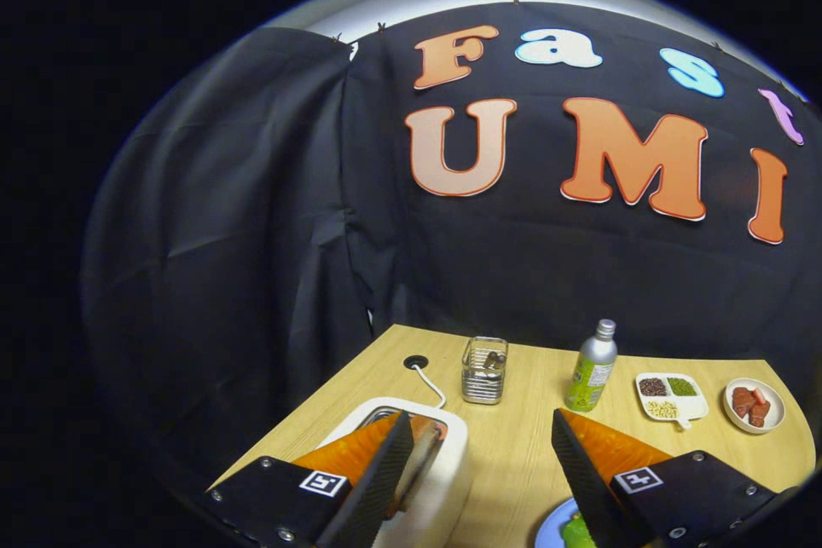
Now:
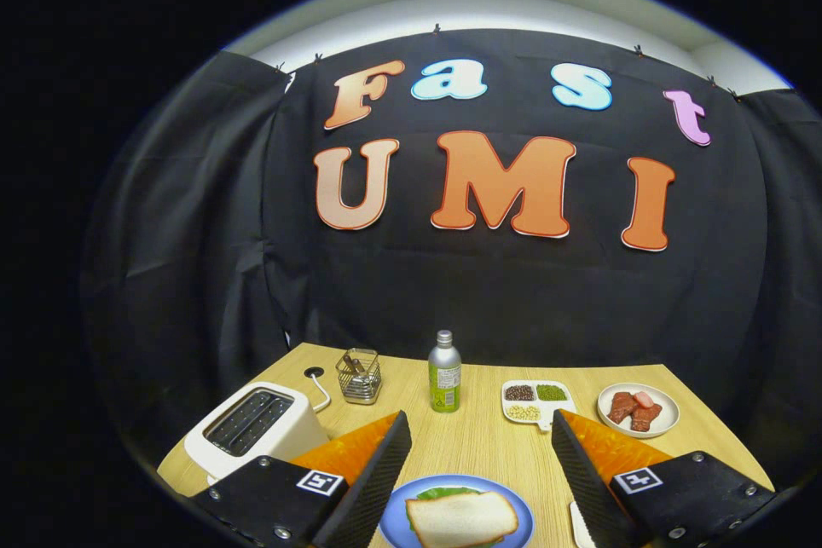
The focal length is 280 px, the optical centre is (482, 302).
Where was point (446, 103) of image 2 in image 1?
[561, 69]
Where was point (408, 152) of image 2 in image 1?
[527, 116]
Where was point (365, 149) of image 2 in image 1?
[473, 109]
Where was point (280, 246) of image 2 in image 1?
[363, 216]
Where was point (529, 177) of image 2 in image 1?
[667, 154]
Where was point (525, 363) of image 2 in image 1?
[644, 354]
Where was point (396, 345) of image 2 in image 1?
[505, 328]
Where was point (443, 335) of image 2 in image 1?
[606, 325]
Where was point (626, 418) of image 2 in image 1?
[746, 415]
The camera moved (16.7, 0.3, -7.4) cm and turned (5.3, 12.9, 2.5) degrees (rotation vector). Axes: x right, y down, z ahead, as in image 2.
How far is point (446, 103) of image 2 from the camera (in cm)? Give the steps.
In image 1: (561, 69)
Lens distortion: too large to triangulate
Depth: about 58.9 cm
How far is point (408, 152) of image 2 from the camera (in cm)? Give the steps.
In image 1: (527, 116)
Lens distortion: too large to triangulate
Depth: about 64.7 cm
